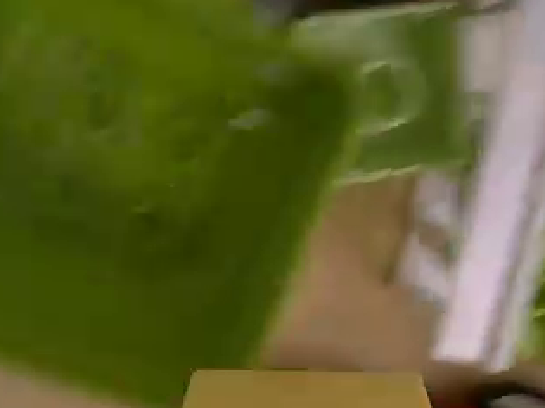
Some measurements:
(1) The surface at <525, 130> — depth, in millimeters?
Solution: about 124 mm
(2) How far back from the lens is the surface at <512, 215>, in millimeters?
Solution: about 127 mm
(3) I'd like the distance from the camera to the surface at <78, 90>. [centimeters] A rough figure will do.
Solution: about 13 cm
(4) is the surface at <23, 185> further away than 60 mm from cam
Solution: yep
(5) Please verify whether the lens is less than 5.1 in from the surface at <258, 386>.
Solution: yep
